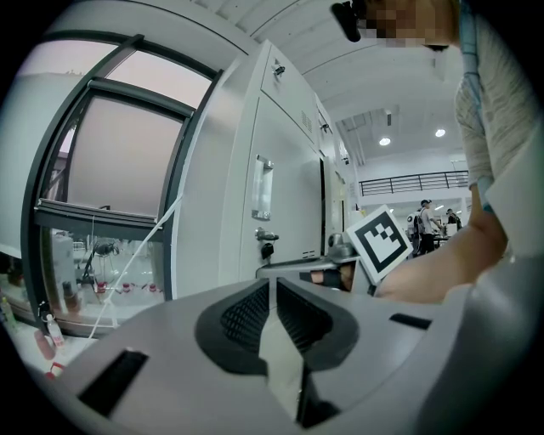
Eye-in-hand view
For the log: distance between the spot at (359, 179) and the spot at (159, 276)?
(A) 1490 cm
(B) 3088 cm
(C) 719 cm
(D) 6397 cm
C
How far off is the spot at (159, 276) from whoever took this picture?
(A) 95 cm
(B) 54 cm
B
For the log: distance between the spot at (323, 165) and the spot at (347, 259)?
(A) 25 cm
(B) 39 cm
(C) 16 cm
B
How far back from the lens is the spot at (359, 179)?
(A) 287 cm
(B) 539 cm
B
